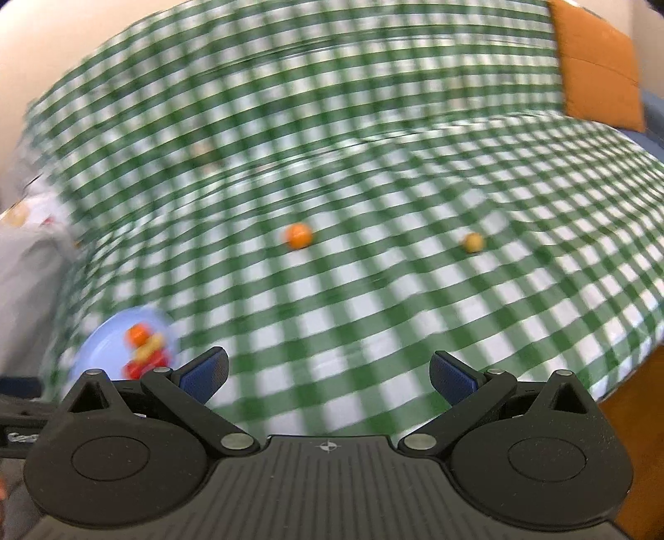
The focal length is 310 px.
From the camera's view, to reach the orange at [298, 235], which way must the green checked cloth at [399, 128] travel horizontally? left
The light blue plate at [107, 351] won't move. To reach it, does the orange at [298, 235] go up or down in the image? down
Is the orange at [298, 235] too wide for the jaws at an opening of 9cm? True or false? false
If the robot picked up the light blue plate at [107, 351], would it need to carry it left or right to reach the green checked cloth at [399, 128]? right
